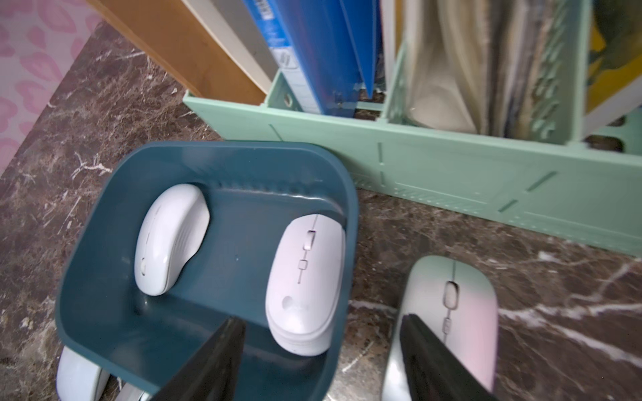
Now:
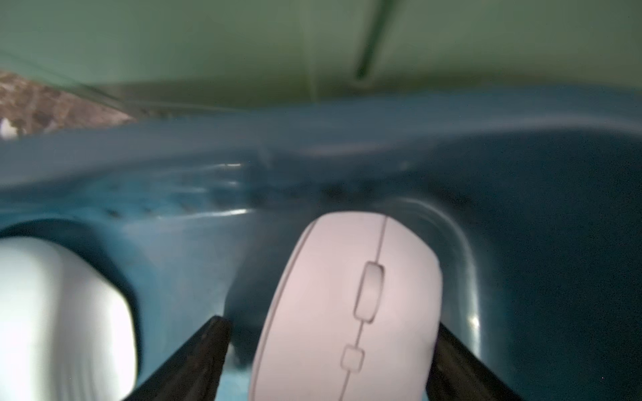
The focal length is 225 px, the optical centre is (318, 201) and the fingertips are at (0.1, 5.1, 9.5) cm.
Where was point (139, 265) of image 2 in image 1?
[220, 207]
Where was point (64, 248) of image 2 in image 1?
[200, 191]
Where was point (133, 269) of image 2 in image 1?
[216, 208]
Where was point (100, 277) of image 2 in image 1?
[206, 207]
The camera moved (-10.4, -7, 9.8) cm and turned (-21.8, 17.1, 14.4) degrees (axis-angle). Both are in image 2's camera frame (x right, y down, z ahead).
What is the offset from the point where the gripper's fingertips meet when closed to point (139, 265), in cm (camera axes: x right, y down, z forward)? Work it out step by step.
In image 1: (220, 207)
Lens distortion: small
Corrected for the turn = (220, 207) rotated by (21.8, -17.1, -14.4) degrees = (111, 152)
Parallax in y = 152 - 265 = -113 px
Pixels from centre = 152 - 201 = -49 px
Depth = (focal length * move down - pixels from centre * move ahead) / parallax = (225 * (-7) - (-49) * 9.8) / (-113) = (-1575 - (-480.2)) / (-113) = -1094.8 / (-113) = 9.7 cm
Right of the camera: about -7.8 cm
Down from the camera: about 2.6 cm
From the fingertips = (right, down, depth) - fingertips = (-7.8, 2.6, 9.7) - (0.1, 5.1, 9.5) = (-7.9, -2.5, 0.2) cm
Between the fingers? no
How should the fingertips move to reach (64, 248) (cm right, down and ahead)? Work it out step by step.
In image 1: (200, 191)
Lens distortion: small
Corrected for the turn = (200, 191) rotated by (21.8, -17.1, -14.4) degrees = (69, 137)
Parallax in y = 137 - 248 = -111 px
Pixels from centre = 137 - 201 = -64 px
Depth = (focal length * move down - pixels from centre * move ahead) / parallax = (225 * (-7) - (-64) * 9.8) / (-111) = (-1575 - (-627.2)) / (-111) = -947.8 / (-111) = 8.5 cm
Right of the camera = (x - centre x) * depth / focal length = (64 - 318) * 8.5 / 225 = -9.6 cm
Down from the camera = (y - centre y) * depth / focal length = (248 - 201) * 8.5 / 225 = 1.8 cm
From the fingertips = (right, down, depth) - fingertips = (-9.6, 1.8, 8.5) - (0.1, 5.1, 9.5) = (-9.7, -3.3, -1.0) cm
Between the fingers? no
